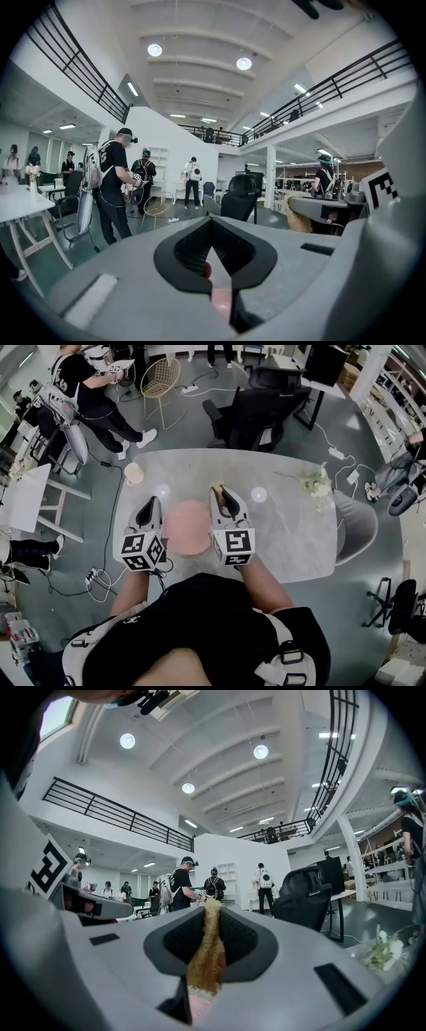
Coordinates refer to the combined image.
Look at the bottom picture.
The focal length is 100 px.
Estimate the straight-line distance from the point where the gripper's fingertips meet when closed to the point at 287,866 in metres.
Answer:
3.63

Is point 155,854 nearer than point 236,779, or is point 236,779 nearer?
point 155,854

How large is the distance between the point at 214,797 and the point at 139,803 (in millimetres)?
3803

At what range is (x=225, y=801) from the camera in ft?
16.89

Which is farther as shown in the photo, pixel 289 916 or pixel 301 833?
pixel 301 833

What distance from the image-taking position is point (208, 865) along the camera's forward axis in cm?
412.8

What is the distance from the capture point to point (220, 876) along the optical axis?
378.8 centimetres

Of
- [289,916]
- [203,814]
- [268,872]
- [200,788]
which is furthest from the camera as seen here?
[203,814]

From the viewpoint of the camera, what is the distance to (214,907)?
10.3 cm

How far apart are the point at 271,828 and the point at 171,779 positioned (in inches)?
214.98

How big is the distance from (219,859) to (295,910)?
3.52 metres

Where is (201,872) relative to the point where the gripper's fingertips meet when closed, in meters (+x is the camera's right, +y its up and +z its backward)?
(-0.494, -0.558, -4.117)

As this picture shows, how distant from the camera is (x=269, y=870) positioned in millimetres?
3054

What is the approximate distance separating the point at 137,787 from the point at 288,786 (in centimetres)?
664.5

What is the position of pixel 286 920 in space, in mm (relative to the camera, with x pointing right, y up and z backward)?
(456, -387, -479)

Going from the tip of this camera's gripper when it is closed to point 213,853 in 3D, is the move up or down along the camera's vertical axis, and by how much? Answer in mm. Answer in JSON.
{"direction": "up", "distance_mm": 234}

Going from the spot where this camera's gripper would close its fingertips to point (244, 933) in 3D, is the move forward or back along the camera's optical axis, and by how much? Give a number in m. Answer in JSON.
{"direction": "back", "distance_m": 0.042}

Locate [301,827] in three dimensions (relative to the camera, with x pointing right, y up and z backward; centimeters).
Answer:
(427.7, 146.1, -378.5)

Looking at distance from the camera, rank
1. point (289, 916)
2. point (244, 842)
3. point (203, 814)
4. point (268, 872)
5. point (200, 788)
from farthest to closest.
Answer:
point (203, 814)
point (200, 788)
point (244, 842)
point (268, 872)
point (289, 916)

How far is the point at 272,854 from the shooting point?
3.14 metres

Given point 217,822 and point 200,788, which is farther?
point 217,822

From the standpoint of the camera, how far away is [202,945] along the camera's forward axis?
9.0 cm

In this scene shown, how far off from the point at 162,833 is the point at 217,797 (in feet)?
11.74

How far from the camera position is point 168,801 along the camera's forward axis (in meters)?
4.06

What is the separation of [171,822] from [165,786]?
1849 millimetres

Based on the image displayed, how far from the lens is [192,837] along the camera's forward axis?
206.32 inches

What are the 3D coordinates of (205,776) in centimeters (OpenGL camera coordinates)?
(-35.9, 378.8, -389.0)
